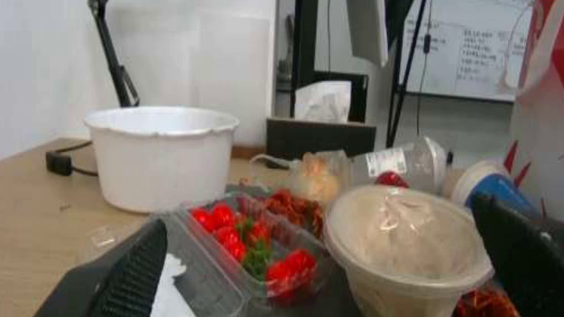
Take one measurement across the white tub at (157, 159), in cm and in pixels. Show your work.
True span ≈ 17.9 cm
Edges: (97, 159), (229, 159)
Span in pixels = 229 − 97 = 132 px
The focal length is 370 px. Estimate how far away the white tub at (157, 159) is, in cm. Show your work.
Distance from the camera = focal length × true span ÷ span in pixels = 370 × 17.9 ÷ 132 = 50.2 cm
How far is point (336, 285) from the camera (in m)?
0.371
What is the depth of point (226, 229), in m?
0.395
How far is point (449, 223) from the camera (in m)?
0.370
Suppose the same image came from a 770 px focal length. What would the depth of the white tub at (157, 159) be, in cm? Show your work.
Distance from the camera = focal length × true span ÷ span in pixels = 770 × 17.9 ÷ 132 = 104.4 cm
